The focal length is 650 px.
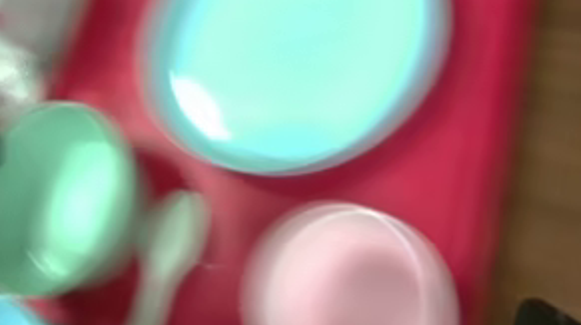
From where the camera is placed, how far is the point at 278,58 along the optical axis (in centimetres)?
40.3

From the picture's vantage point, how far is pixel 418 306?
12.98 inches

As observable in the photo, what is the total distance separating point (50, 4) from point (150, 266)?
8.08 inches

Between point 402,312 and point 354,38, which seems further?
point 354,38

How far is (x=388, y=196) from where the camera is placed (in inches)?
14.09

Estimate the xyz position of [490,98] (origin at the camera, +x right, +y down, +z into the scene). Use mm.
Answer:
(105, -35, 352)

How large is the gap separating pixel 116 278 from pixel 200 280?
2.26 inches

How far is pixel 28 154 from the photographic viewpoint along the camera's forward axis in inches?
16.41

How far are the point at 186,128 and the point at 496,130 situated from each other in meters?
0.181

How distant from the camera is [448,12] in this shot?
1.225 ft

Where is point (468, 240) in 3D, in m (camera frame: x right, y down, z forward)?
(0.086, 0.037, 0.332)

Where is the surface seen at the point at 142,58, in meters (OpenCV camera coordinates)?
(-0.103, -0.073, 0.442)

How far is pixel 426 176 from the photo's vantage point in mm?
354

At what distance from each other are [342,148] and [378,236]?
0.078m

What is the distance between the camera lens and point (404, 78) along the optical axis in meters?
0.365

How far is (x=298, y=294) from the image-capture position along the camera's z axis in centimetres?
30.4

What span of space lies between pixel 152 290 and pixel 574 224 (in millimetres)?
227

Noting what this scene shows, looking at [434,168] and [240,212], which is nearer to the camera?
[434,168]

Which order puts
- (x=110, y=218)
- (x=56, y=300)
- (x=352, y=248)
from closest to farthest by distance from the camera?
(x=352, y=248) < (x=110, y=218) < (x=56, y=300)

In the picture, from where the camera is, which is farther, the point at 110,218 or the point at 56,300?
the point at 56,300

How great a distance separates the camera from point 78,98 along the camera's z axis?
17.75 inches

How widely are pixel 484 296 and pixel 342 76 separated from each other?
141 mm

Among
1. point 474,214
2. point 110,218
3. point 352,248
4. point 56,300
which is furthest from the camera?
point 56,300
